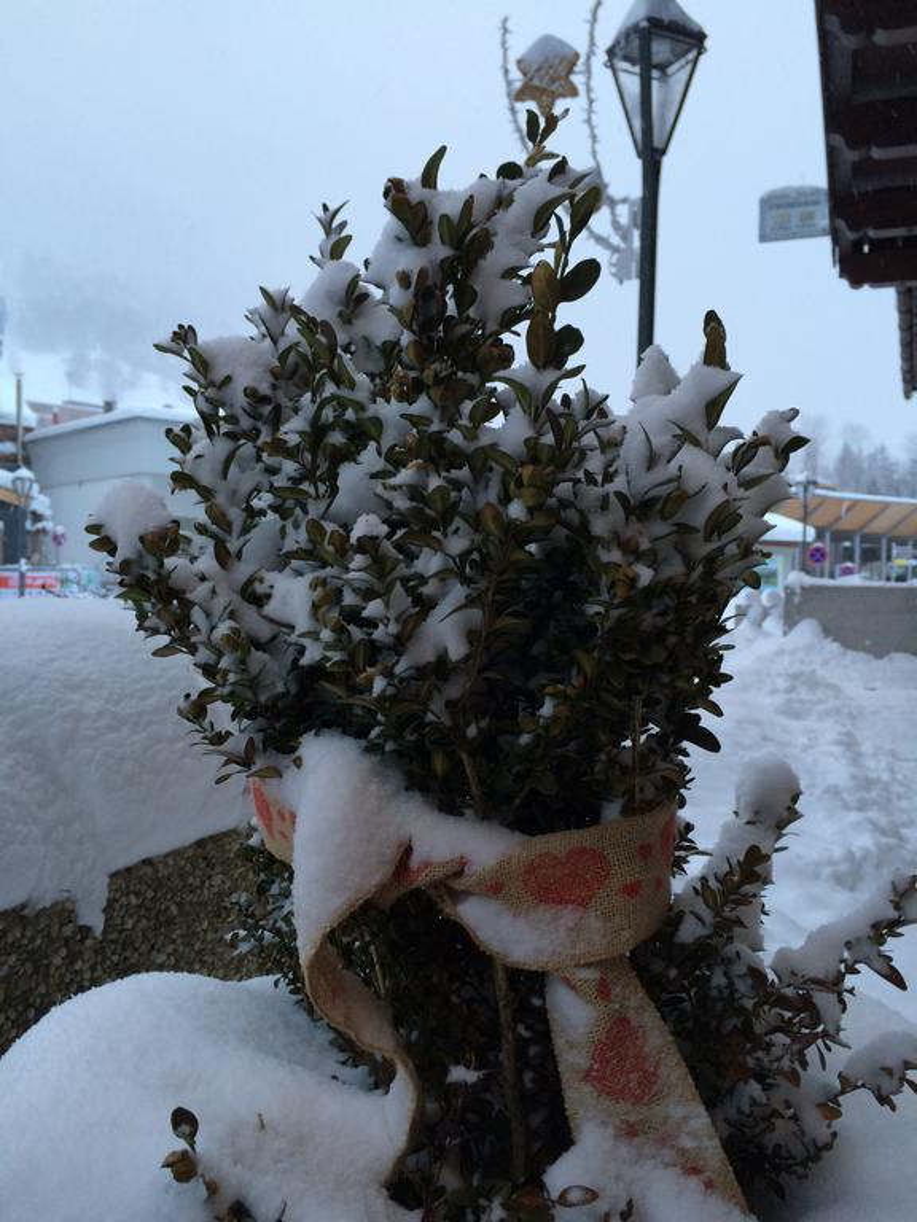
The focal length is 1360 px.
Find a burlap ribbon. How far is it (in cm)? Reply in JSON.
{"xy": [534, 933], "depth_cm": 82.8}
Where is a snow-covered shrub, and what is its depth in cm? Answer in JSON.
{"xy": [459, 578], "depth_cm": 82.7}
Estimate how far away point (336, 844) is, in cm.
82.8
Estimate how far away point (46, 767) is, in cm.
97.6
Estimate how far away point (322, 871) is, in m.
0.826
